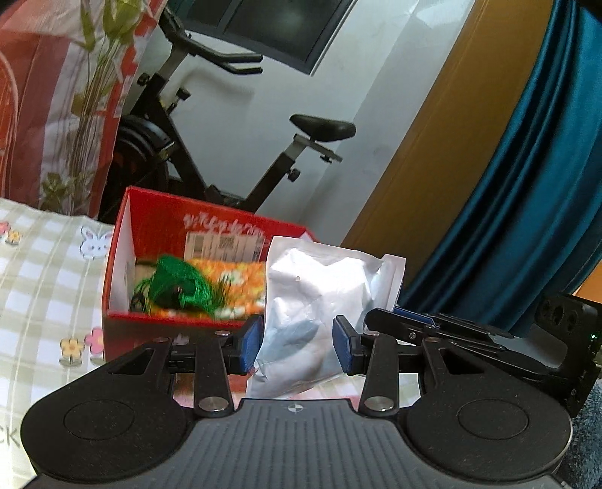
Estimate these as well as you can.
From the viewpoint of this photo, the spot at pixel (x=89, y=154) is 25.1 inches away.
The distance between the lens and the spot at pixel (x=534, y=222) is 23.0 inches.
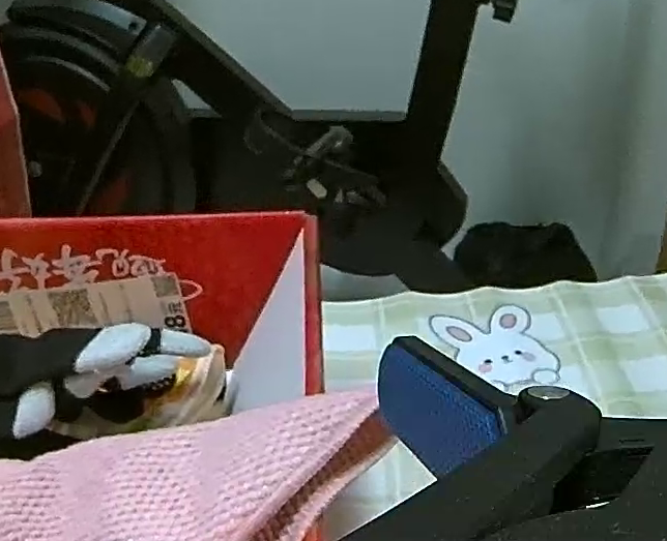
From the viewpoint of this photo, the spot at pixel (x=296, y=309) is 13.9 inches away.
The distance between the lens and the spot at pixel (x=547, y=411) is 3.7 inches.
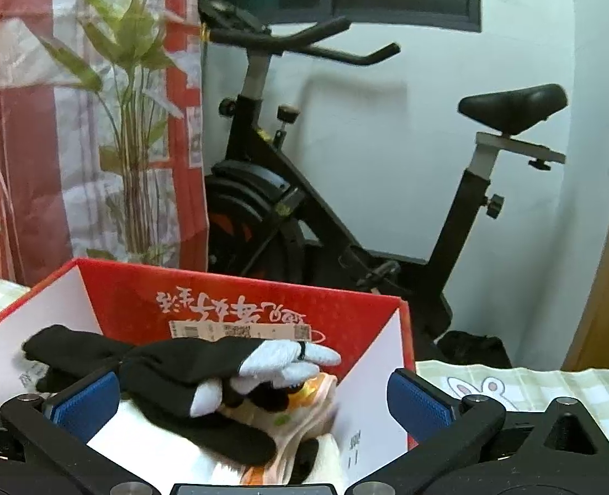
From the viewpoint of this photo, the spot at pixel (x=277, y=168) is 40.8 inches away.
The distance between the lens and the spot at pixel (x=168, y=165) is 34.9 inches.
